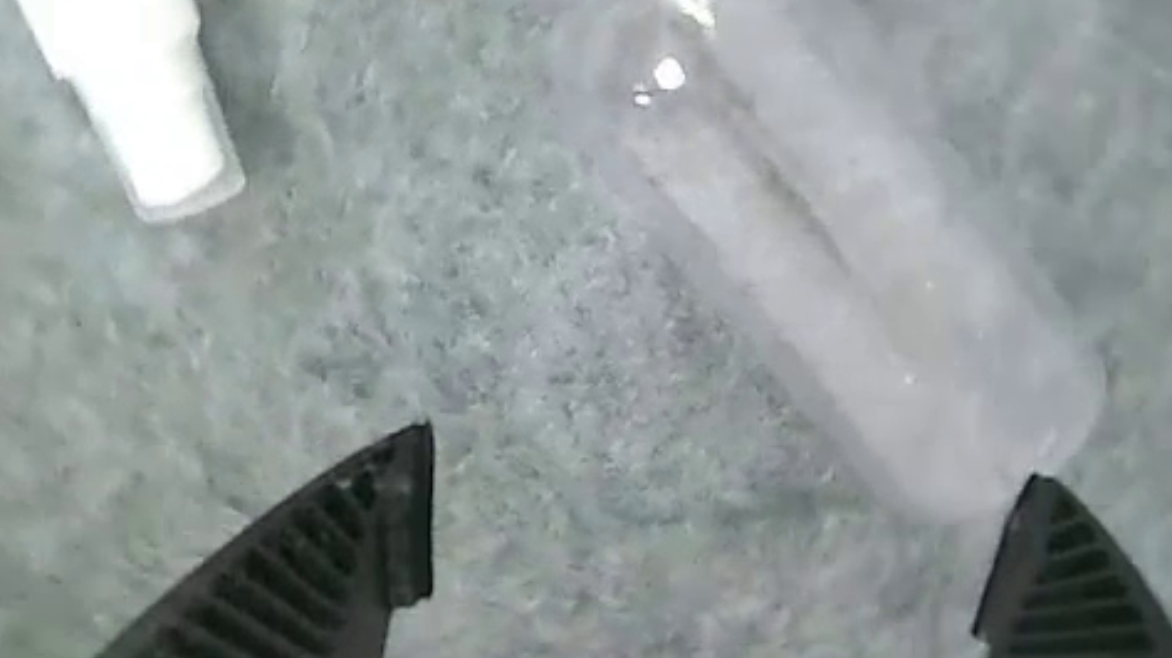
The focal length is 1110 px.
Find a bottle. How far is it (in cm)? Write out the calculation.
Position in the image: (725, 82)
Edge pixels: (683, 268), (892, 94)
Apparent span = √((892 - 683)² + (268 - 94)²) = 272 px
True span ≈ 4.5 cm
Depth = focal length × true span / apparent span = 1110 × 4.5 / 272 = 18.4 cm
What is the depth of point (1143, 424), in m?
0.209
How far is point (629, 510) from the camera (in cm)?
21.0
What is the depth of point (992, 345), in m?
0.202
